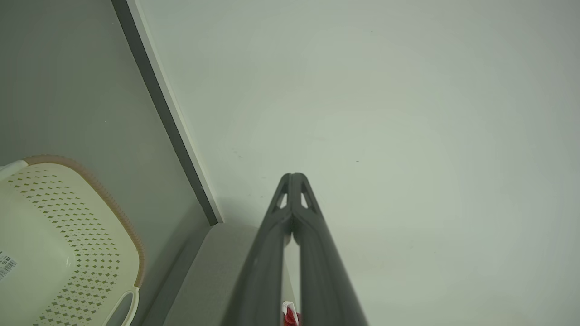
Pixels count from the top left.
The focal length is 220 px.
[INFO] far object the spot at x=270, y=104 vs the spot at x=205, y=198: The spot at x=205, y=198
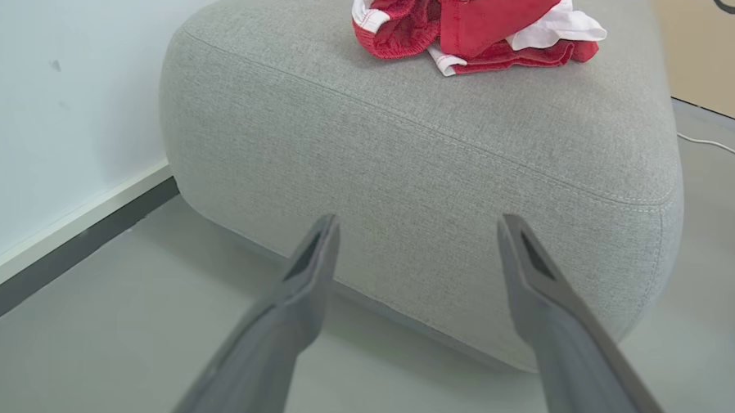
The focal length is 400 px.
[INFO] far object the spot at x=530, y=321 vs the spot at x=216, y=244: The spot at x=216, y=244
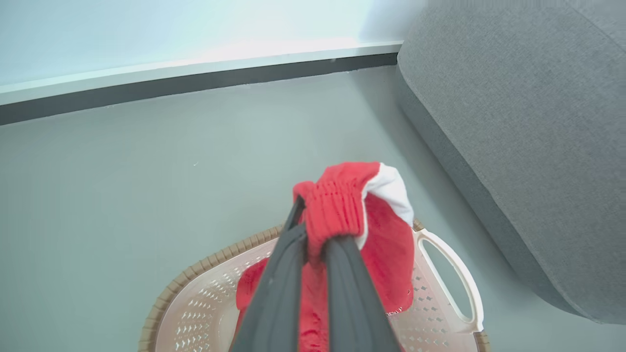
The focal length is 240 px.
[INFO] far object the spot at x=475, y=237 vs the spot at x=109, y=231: The spot at x=475, y=237
